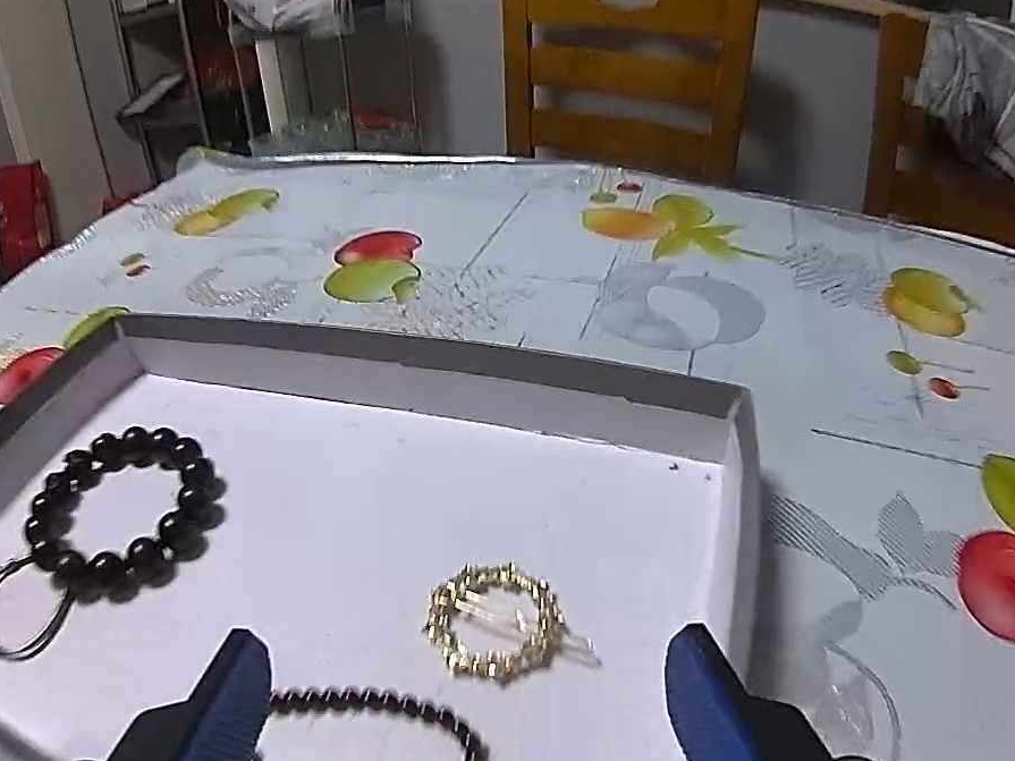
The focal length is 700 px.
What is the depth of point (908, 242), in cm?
39.4
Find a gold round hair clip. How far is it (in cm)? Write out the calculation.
Location: (541, 636)
Edge pixels: (451, 672), (556, 598)
Size in pixels = sqrt((556 - 451)**2 + (672 - 598)**2) = 128 px
Real size ~ 3.9 cm
Depth = focal length * real size / size in pixels = 700 * 3.9 / 128 = 21.3 cm
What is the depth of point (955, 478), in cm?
23.9
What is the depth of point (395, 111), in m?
1.278
